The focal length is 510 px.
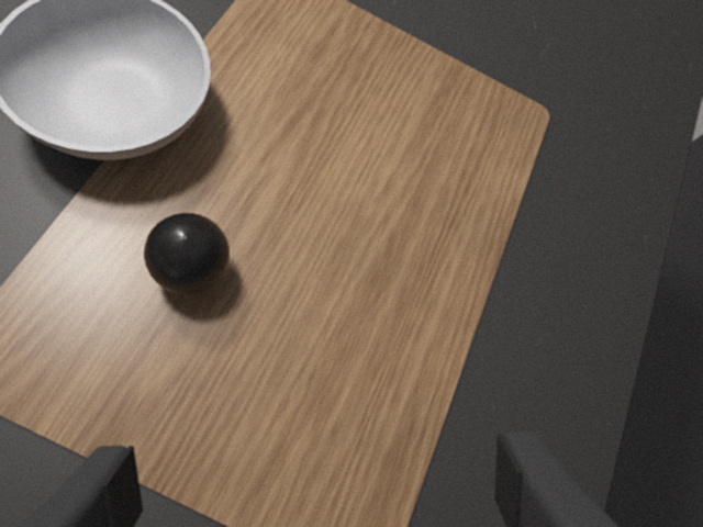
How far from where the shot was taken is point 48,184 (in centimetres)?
28.7

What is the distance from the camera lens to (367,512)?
262 millimetres

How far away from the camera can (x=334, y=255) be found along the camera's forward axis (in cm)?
30.8

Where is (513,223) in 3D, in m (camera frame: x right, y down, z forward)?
(0.110, -0.027, 0.348)

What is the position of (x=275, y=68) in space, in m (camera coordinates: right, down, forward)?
(-0.052, -0.132, 0.347)

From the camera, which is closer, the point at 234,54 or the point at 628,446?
the point at 234,54

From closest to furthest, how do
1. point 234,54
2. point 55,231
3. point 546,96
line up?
1. point 55,231
2. point 234,54
3. point 546,96

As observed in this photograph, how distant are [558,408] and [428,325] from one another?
9.3 centimetres

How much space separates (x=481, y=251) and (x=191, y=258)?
0.598 ft

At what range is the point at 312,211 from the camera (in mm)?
315

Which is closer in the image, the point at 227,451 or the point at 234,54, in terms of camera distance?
the point at 227,451

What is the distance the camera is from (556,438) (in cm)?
30.0

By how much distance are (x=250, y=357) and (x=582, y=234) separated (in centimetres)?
24.1

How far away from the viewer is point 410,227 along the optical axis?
32.7cm

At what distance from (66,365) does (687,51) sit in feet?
1.769

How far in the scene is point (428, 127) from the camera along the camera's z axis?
35.8cm

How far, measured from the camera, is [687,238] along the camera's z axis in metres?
0.774
